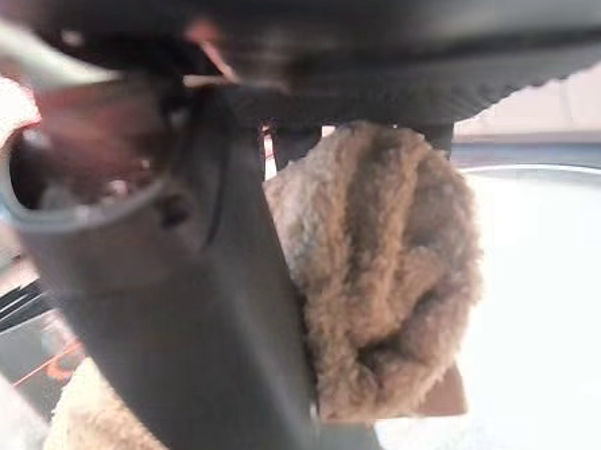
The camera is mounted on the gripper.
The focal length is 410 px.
Checking: how far is point 206,115 from my camera right now?
A) 2.1 inches
B) 1.2 inches
=> A) 2.1 inches
Please estimate how far point 421,124 lies from point 310,198.
A) 2.2 inches
B) 0.5 inches
C) 0.2 inches
D) 1.0 inches
=> D) 1.0 inches
Based on this photo, what's the distance between point 135,287 and point 546,57?
A) 1.3 inches
B) 2.5 inches
C) 0.6 inches
D) 5.0 inches
=> B) 2.5 inches
Guess how far point 254,174 is from the lens.
A) 4.7 inches
B) 2.5 inches
C) 0.7 inches
D) 1.3 inches
=> B) 2.5 inches
Check: point 286,403 nearer than 1 inch to camera?
A) No
B) Yes
=> A) No
depth check: point 135,287 beyond point 421,124?
A) Yes
B) No
=> B) No
What's the 3D distance point 286,403 to point 254,174?
A) 1.5 inches
B) 0.6 inches
C) 0.9 inches
D) 2.4 inches
=> A) 1.5 inches
Can you tell how far point 546,57 is from the camera?
A) 2.2 inches
B) 1.2 inches
=> A) 2.2 inches
